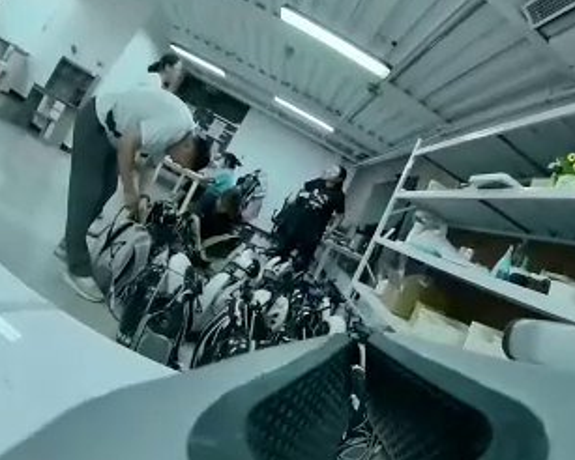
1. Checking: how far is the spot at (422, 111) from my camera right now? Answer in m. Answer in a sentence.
The depth of the spot at (422, 111) is 3.016 m.
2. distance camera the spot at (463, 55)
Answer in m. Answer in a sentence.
The spot at (463, 55) lies at roughly 1.846 m from the camera.
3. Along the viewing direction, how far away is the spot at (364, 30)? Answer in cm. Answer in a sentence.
The distance from the camera to the spot at (364, 30) is 230.1 cm.
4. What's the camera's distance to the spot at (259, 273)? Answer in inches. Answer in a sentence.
The camera sees the spot at (259, 273) at a depth of 68.9 in.
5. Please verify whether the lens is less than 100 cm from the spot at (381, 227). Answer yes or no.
no
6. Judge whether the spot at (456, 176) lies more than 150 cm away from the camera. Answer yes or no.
yes
